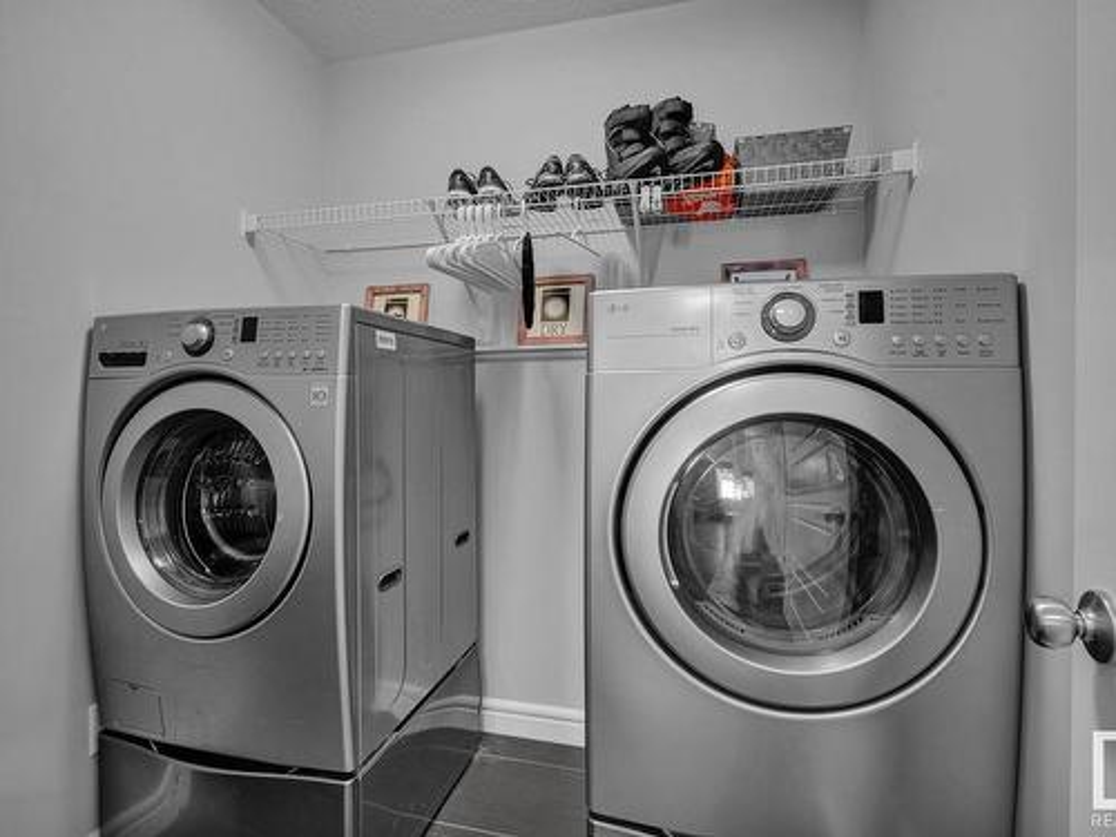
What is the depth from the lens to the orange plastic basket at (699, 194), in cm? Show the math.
Edges: (666, 213), (737, 163)
Physical size across the line of sight: about 24.2 cm
Size in pixels = sqrt((737 - 666)^2 + (213 - 163)^2) = 87 px
Focal length: about 550 px
Distance = focal length * physical size / size in pixels = 550 * 24.2 / 87 = 153.0 cm
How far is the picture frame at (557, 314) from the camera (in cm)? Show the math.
Edges: (520, 328), (587, 328)
Physical size across the line of sight: about 22.3 cm
Size in pixels = 587 - 520 = 67 px
Distance = focal length * physical size / size in pixels = 550 * 22.3 / 67 = 183.1 cm
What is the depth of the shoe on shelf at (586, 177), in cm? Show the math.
Edges: (570, 154), (599, 207)
Physical size across the line of sight: about 17.1 cm
Size in pixels = sqrt((599 - 570)^2 + (207 - 154)^2) = 60 px
Distance = focal length * physical size / size in pixels = 550 * 17.1 / 60 = 156.8 cm
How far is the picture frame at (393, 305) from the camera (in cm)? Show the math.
Edges: (364, 302), (429, 302)
Physical size across the line of sight: about 23.9 cm
Size in pixels = 429 - 364 = 65 px
Distance = focal length * physical size / size in pixels = 550 * 23.9 / 65 = 202.2 cm
